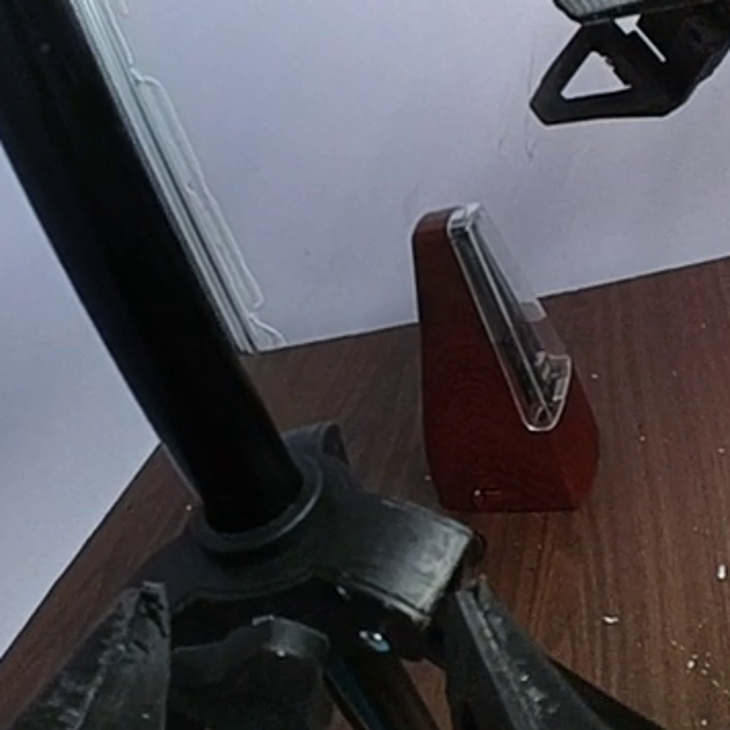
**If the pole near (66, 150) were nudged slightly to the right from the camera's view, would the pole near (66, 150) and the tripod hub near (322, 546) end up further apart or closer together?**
closer together

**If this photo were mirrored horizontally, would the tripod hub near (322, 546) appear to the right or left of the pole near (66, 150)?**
left

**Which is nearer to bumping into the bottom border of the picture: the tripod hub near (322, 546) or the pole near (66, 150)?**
the tripod hub

